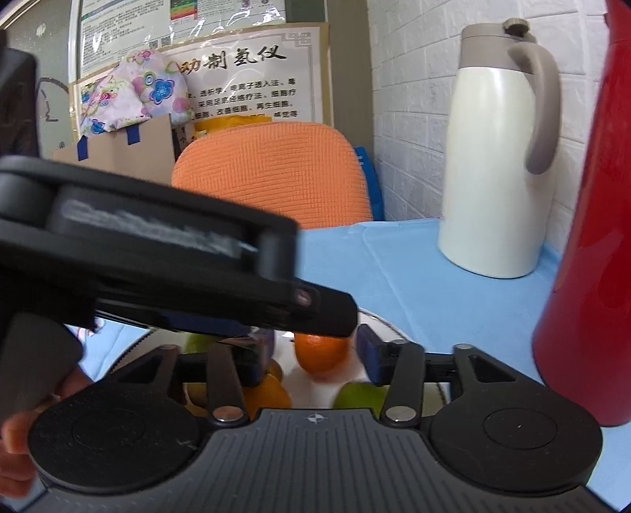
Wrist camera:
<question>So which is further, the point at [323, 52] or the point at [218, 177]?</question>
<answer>the point at [323, 52]</answer>
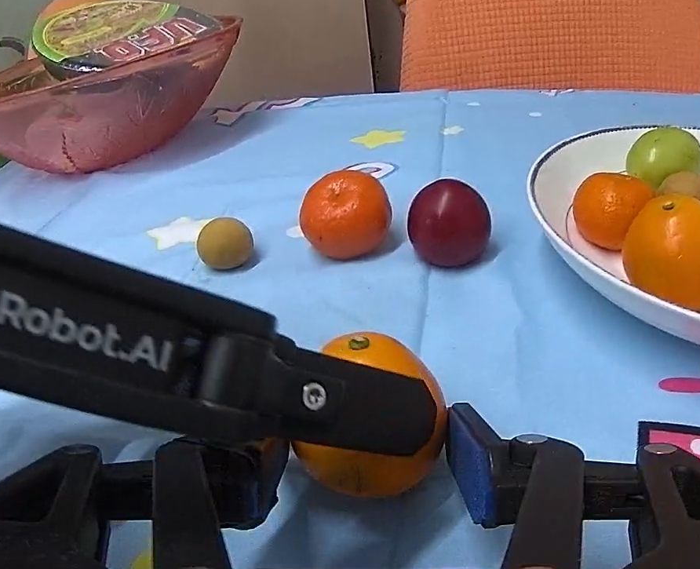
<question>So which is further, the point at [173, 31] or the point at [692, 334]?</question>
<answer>the point at [173, 31]</answer>
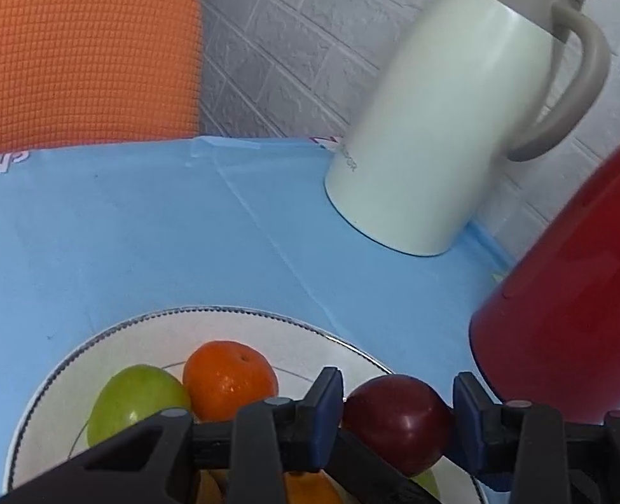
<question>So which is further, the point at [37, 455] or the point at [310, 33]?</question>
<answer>the point at [310, 33]</answer>
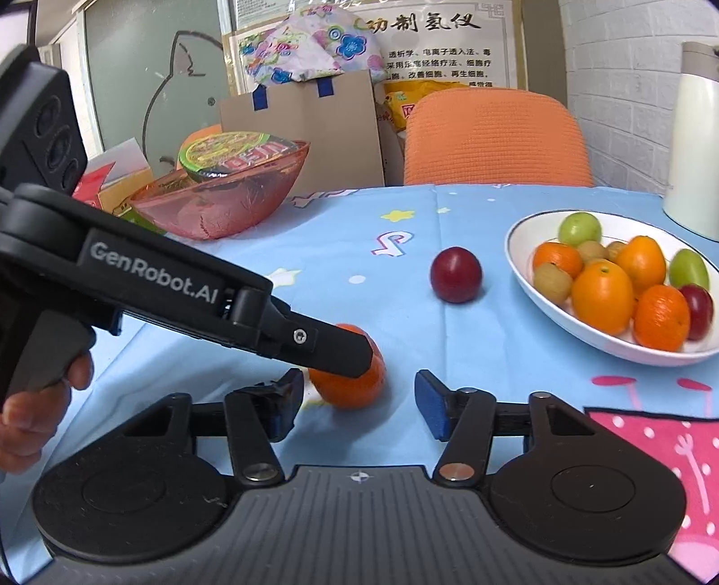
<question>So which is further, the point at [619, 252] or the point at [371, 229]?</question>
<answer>the point at [371, 229]</answer>
